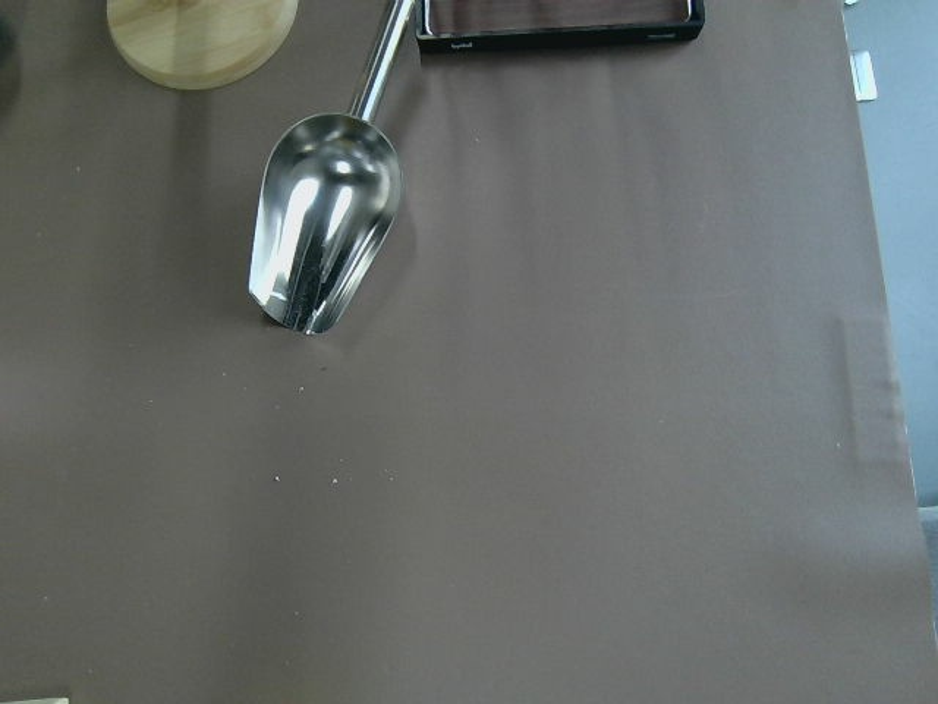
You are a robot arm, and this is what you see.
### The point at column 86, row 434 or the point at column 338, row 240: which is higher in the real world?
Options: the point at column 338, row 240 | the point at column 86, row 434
the point at column 338, row 240

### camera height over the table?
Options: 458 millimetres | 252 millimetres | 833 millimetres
458 millimetres

